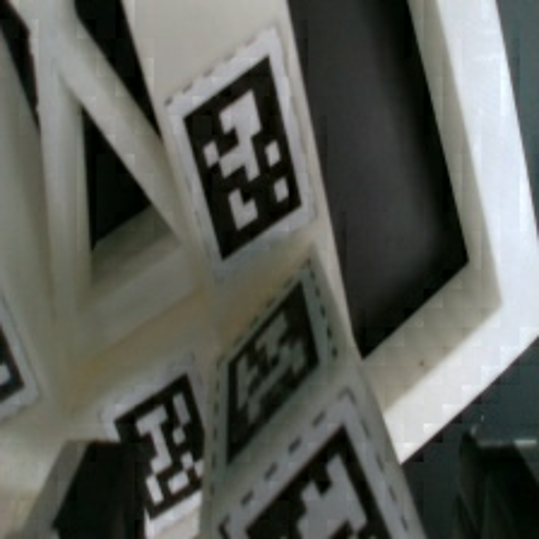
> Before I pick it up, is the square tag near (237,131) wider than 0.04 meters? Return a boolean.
false
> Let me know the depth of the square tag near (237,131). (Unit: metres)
0.078 meters
